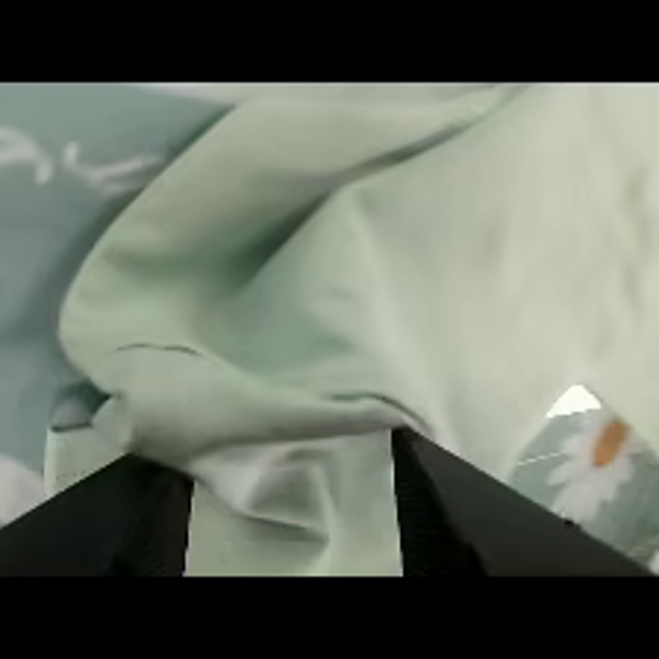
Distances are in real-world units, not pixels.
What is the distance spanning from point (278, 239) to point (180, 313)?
0.125 ft

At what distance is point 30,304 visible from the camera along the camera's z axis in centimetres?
16.8

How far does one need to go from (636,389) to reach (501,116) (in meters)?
0.23

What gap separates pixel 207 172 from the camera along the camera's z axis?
18.1 centimetres

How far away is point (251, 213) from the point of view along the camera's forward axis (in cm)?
19.6

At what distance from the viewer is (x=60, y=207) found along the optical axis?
16.2 cm

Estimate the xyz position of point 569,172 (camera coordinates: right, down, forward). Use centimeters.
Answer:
(10.4, -6.7, 27.9)

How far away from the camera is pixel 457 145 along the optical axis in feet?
0.78

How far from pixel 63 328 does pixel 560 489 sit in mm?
318

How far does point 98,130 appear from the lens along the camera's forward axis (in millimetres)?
160

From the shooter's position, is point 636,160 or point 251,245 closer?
point 251,245

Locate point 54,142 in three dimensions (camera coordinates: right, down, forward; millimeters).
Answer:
(-55, -44, 155)

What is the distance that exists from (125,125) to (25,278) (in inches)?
1.67

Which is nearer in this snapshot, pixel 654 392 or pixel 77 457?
pixel 77 457

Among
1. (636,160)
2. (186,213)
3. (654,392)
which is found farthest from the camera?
(654,392)

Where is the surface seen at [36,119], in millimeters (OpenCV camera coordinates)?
(-58, -47, 151)

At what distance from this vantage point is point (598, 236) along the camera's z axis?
31.3 cm

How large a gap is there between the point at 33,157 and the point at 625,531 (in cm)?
47.0

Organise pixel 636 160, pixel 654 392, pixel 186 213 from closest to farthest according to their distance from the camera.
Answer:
1. pixel 186 213
2. pixel 636 160
3. pixel 654 392

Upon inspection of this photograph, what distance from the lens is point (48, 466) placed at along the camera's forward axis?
0.19 m

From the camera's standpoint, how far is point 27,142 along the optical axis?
0.15 metres

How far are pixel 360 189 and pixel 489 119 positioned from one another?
5.7 cm
